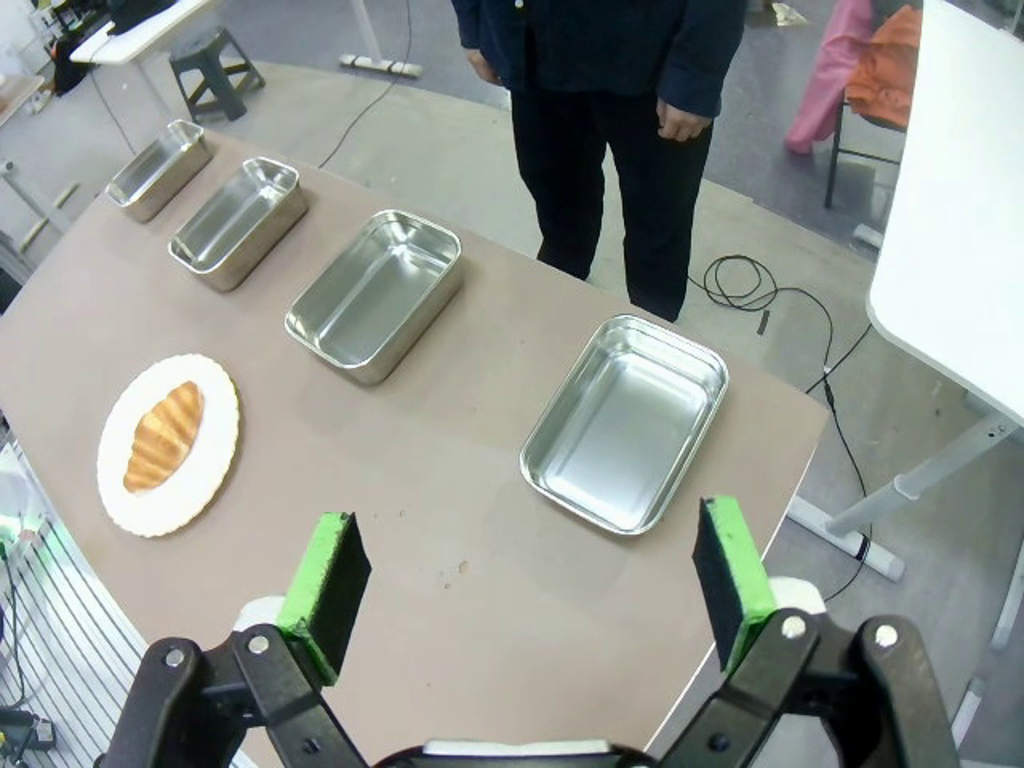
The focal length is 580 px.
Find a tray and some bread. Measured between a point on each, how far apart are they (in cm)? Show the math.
Tray: pixel (613, 444), depth ~ 52.5 cm
Bread: pixel (165, 432), depth ~ 55.4 cm
Gap in the image plane ~ 47.3 cm
Depth gap = 55.4 - 52.5 = 2.9 cm
Distance = sqrt(gap in the image plane**2 + depth gap**2) = sqrt(47.3**2 + 2.9**2) = 47.4 cm
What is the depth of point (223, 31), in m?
2.243
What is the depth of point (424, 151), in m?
2.069
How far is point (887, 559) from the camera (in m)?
1.168
